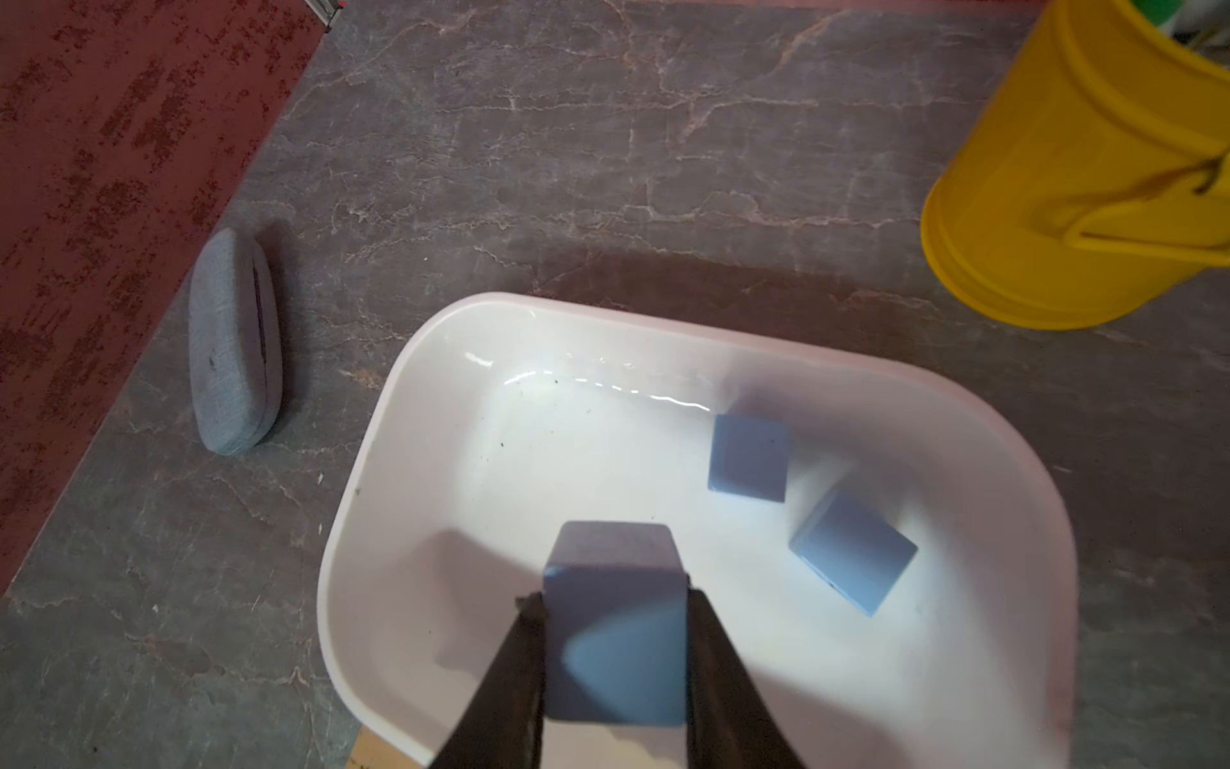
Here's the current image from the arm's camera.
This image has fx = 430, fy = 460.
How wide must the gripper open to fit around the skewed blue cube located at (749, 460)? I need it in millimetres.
Roughly 30 mm.
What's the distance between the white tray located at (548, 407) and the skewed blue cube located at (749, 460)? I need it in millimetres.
Roughly 111 mm.
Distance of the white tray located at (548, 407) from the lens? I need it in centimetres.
Roughly 23.8 cm.
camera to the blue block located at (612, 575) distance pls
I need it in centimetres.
Roughly 8.6 cm.
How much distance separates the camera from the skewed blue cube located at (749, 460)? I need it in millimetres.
Roughly 174 mm.
